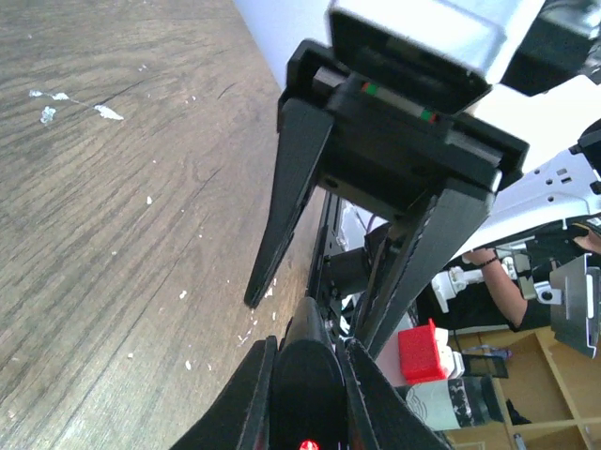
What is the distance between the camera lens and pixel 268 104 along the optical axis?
57.3cm

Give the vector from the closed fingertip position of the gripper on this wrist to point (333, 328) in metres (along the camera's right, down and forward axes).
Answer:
(0.039, 0.101, 0.401)

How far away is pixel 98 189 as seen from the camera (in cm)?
24.7

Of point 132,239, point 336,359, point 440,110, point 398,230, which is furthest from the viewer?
point 132,239

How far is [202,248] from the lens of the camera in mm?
325

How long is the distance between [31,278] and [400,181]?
0.645 feet

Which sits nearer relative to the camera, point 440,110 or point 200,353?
point 440,110

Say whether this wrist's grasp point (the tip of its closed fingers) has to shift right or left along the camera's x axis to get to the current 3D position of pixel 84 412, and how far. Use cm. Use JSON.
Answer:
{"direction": "left", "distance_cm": 11.8}

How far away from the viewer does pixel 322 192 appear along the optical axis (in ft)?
2.225

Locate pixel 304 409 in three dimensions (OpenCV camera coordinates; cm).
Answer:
(0.0, 3.3, 6.6)

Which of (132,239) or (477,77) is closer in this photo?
(477,77)

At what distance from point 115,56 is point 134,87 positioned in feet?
0.089

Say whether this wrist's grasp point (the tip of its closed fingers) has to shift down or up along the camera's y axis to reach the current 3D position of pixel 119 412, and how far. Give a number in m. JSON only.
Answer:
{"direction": "down", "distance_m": 0.073}

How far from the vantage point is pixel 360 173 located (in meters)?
0.177

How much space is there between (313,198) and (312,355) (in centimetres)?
55.7

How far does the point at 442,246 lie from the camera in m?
0.135

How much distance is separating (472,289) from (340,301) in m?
1.165

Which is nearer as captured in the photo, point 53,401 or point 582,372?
point 53,401

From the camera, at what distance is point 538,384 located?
10.215 ft

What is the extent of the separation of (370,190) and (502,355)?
3893 mm

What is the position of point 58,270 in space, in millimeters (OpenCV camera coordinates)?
(-139, 24, 206)

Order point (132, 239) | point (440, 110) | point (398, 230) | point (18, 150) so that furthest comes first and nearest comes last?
point (132, 239), point (18, 150), point (398, 230), point (440, 110)

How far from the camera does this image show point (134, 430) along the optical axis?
0.215 meters

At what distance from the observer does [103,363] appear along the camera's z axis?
212mm

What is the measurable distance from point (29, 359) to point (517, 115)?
716mm

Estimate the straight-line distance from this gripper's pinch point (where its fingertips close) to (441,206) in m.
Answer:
0.077

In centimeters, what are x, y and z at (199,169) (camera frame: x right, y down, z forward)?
(-10.2, -5.8, 35.8)
